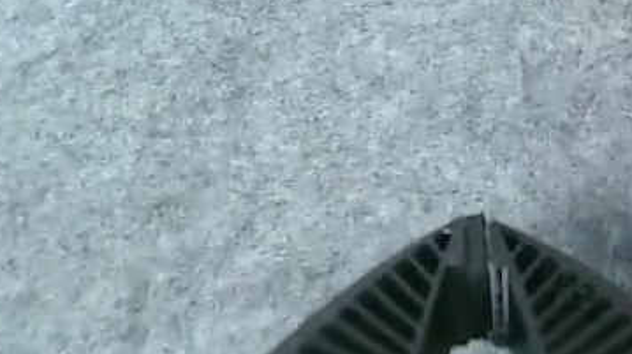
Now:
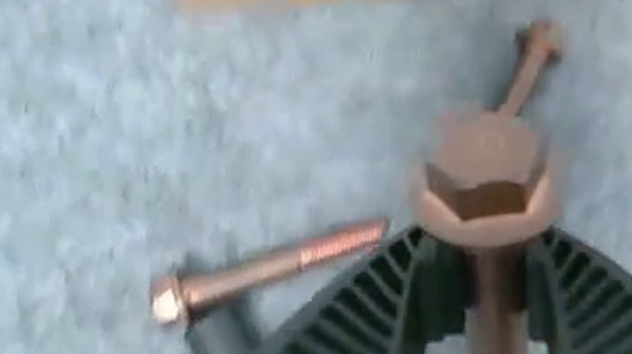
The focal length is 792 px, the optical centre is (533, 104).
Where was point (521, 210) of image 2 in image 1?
moved
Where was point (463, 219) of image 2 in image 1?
moved
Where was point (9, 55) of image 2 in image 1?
out of view
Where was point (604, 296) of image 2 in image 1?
on the gripper
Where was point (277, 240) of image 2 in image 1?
out of view
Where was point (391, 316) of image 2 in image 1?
on the gripper
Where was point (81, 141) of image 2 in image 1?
out of view
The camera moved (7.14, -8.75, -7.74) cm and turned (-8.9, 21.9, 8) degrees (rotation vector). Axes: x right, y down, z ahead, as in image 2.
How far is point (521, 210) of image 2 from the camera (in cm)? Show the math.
Match in image 1: it moved, so can't triangulate
Depth: about 11.2 cm
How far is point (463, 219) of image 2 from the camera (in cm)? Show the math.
Match in image 1: it moved, so can't triangulate
Depth: about 11.2 cm
